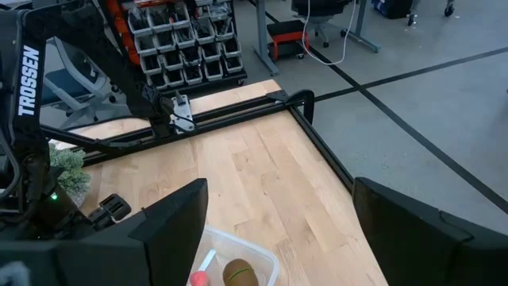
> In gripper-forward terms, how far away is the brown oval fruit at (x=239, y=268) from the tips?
220 mm
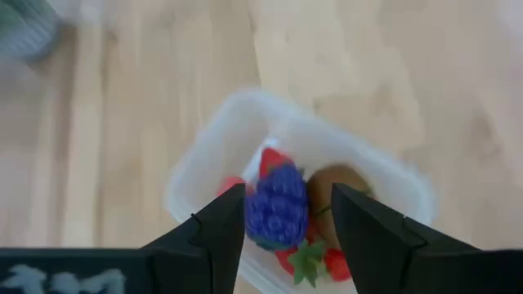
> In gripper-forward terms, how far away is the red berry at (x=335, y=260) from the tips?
49 mm
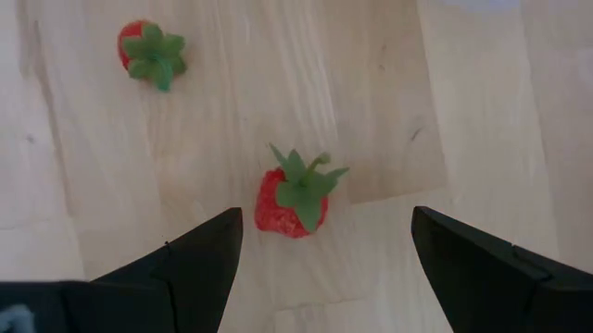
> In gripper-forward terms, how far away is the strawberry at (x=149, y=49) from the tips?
49 mm
